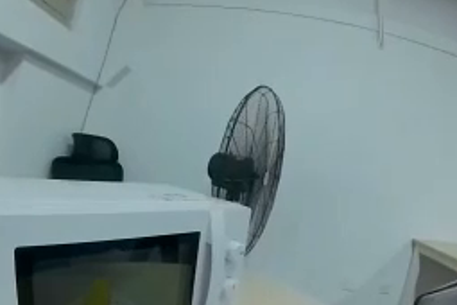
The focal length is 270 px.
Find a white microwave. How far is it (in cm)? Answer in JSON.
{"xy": [79, 262], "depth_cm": 31.0}
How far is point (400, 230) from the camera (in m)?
1.64
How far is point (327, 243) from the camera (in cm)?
168.6
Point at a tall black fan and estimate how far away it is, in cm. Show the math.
Pixel: (246, 165)
Edge pixels: (212, 157), (280, 174)
Apparent span = √((280 - 212)² + (174 - 157)²) = 70 px
True span ≈ 33.9 cm
Depth = focal length × true span / apparent span = 270 × 33.9 / 70 = 130.8 cm
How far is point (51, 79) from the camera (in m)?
1.21
